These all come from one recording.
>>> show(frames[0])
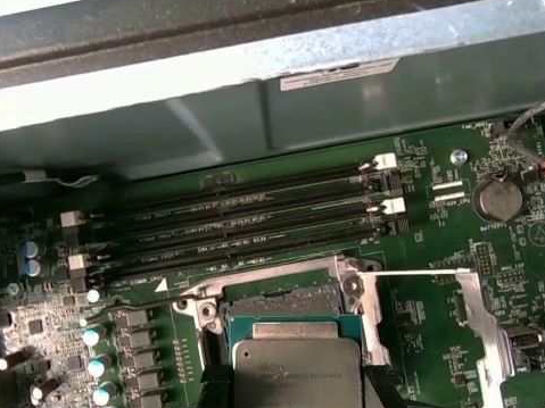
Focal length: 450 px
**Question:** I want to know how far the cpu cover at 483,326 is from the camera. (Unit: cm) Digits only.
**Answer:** 16.4

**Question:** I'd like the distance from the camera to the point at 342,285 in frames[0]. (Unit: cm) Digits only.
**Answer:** 21.4

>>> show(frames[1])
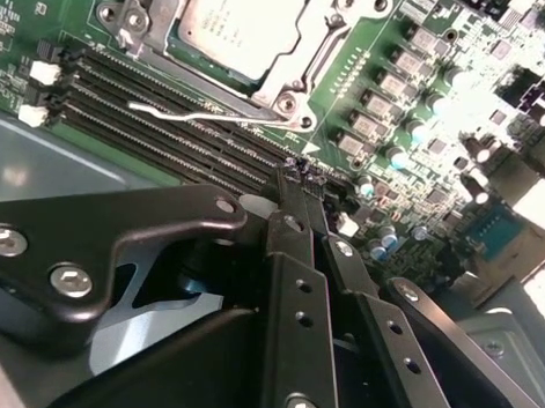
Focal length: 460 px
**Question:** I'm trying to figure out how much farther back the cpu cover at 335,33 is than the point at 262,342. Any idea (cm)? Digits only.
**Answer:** 10.9

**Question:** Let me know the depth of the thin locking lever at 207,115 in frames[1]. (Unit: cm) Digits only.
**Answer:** 20.4

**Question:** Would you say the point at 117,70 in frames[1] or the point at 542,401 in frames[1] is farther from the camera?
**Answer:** point at 117,70 in frames[1]

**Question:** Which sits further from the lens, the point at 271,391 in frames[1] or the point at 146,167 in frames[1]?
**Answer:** point at 146,167 in frames[1]

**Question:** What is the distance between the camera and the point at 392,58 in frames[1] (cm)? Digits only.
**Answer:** 19.2

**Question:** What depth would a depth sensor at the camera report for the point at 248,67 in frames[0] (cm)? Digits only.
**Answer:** 7.4

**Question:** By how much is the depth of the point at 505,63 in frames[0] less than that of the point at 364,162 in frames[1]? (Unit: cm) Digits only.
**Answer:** 8.3

